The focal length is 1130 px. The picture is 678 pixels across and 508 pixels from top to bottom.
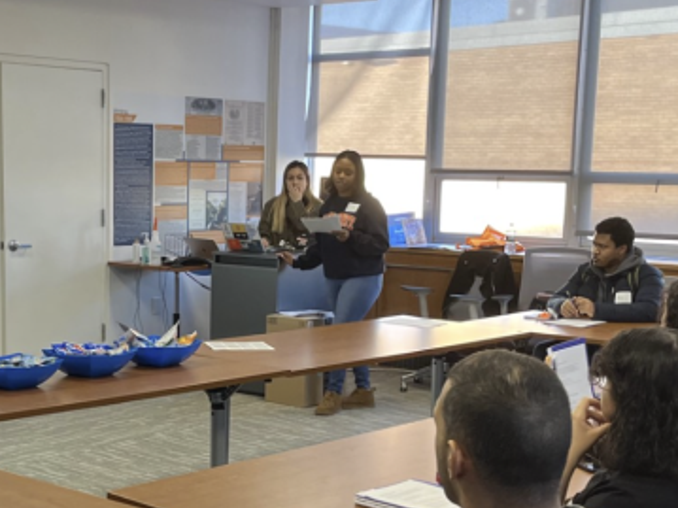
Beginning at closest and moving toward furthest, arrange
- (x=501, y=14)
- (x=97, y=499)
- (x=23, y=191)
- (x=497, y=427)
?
(x=497, y=427)
(x=97, y=499)
(x=23, y=191)
(x=501, y=14)

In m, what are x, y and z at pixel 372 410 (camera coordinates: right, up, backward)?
(0.21, -1.00, -7.23)

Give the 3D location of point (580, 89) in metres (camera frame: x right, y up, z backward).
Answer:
(1.72, 1.17, -8.64)

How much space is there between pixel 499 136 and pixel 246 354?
4.87m

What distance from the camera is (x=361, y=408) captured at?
7261mm

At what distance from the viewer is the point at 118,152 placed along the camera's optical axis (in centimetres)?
825

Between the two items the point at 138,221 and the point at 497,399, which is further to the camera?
the point at 138,221

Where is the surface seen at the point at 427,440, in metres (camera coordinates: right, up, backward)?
(0.26, -0.55, -3.33)

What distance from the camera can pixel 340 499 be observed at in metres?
2.67

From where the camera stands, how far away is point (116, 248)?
826cm

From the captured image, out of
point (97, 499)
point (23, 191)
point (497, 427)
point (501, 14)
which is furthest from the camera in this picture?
point (501, 14)

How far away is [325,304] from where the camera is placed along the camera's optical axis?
24.5 feet

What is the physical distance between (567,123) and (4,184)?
4126 millimetres

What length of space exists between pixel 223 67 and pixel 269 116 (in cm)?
67

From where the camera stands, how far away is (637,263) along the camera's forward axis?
19.8ft

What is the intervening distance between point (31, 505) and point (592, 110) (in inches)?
269

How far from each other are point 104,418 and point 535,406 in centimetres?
549

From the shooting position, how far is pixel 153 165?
8.54 meters

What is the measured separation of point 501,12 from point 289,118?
1900 millimetres

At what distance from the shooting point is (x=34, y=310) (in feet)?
25.3

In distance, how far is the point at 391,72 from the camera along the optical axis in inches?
375

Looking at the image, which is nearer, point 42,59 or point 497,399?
point 497,399
